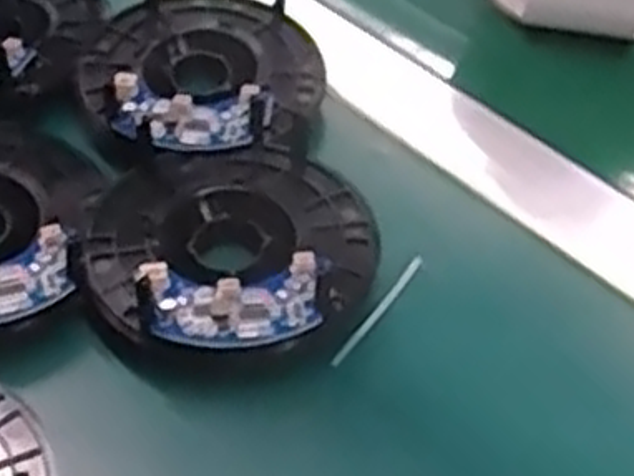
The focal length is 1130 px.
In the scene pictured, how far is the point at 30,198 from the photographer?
410 mm

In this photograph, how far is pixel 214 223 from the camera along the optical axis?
16.17 inches

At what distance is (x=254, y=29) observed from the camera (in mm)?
490

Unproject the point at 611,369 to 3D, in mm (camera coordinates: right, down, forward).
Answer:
(96, 43, 394)

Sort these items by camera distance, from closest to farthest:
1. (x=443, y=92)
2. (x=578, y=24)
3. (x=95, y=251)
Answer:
(x=95, y=251)
(x=578, y=24)
(x=443, y=92)

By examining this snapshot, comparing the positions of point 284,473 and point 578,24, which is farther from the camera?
point 578,24

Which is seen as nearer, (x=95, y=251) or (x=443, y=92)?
(x=95, y=251)

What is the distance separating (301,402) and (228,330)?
0.033 m

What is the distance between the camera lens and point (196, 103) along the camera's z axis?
0.443 metres

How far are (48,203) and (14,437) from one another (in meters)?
0.095

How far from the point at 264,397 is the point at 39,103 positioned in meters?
0.167

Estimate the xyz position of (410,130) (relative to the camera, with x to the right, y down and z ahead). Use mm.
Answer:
(46, -54, 571)

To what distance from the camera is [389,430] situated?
36.5 cm

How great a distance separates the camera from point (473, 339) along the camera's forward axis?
1.302 feet

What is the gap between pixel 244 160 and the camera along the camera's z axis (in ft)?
1.420

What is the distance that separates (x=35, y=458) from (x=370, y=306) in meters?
0.126

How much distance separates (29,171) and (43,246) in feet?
0.175

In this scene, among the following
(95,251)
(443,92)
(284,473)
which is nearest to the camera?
(284,473)

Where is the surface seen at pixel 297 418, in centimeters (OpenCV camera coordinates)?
(-0.7, 5.7, 36.7)

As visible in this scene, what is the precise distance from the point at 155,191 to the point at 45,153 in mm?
57

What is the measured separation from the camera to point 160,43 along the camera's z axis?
477 mm

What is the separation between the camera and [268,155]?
43.6 cm
